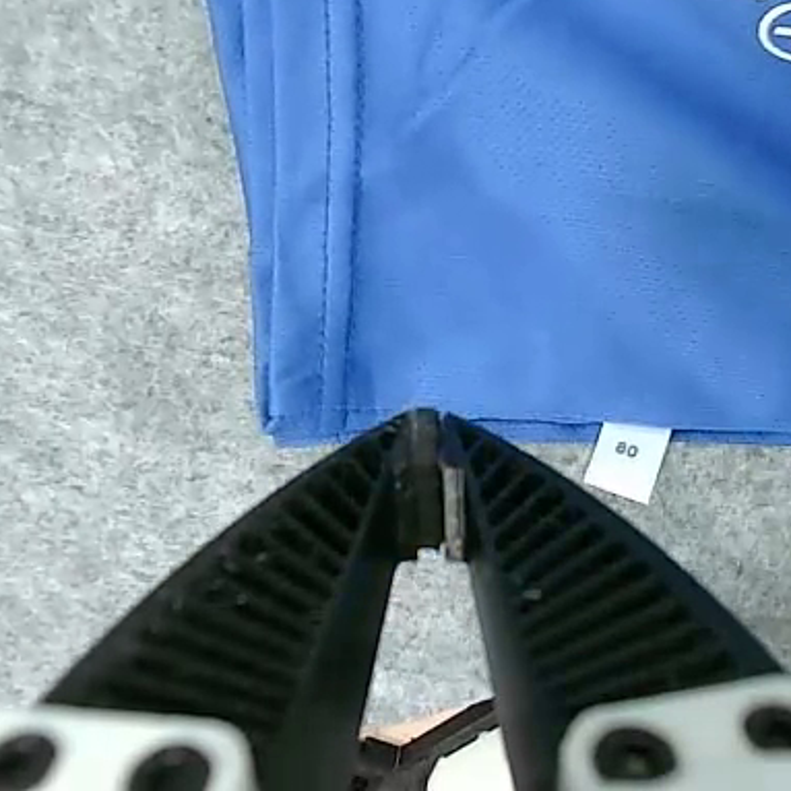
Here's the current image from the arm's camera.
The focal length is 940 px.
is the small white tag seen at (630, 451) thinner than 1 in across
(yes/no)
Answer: yes
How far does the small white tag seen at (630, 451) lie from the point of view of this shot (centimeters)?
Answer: The depth is 20.7 cm.
